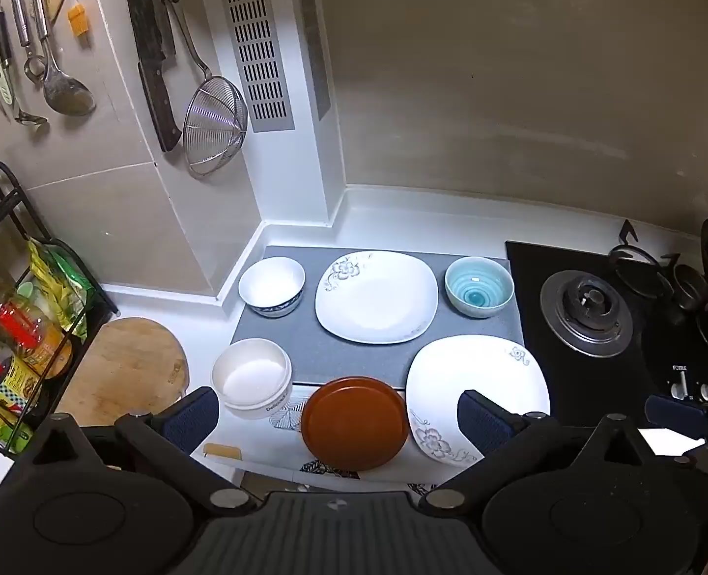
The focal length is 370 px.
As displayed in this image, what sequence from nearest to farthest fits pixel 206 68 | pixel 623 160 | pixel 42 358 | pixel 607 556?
pixel 607 556 → pixel 206 68 → pixel 42 358 → pixel 623 160

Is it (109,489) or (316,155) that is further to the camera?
(316,155)

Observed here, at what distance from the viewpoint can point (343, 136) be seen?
717mm

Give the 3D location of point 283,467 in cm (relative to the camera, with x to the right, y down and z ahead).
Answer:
(-9.1, 23.7, 43.7)

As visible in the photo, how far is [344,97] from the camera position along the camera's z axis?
650 mm

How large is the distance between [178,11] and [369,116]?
420mm

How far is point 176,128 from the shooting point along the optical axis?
399 millimetres

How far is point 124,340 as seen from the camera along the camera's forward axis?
599 millimetres

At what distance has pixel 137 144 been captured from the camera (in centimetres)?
38.1

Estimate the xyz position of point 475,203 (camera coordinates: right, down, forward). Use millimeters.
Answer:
(262, -182, 749)

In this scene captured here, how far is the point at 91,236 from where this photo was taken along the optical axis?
537 millimetres

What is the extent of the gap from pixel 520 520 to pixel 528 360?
20.27 inches

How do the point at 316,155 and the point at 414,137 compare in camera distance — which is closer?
the point at 316,155

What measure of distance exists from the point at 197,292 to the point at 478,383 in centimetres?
48.4

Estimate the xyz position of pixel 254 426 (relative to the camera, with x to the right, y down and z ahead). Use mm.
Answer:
(-141, 197, 483)

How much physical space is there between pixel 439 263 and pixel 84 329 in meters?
0.716

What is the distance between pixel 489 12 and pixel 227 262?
0.649 m

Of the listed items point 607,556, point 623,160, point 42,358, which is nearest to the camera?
point 607,556

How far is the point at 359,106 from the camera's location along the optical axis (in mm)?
660

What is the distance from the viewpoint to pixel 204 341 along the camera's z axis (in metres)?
0.604

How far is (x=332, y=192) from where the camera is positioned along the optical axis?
0.714 meters

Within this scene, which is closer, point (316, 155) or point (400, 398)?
point (400, 398)

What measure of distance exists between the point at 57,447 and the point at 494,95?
73.7 cm
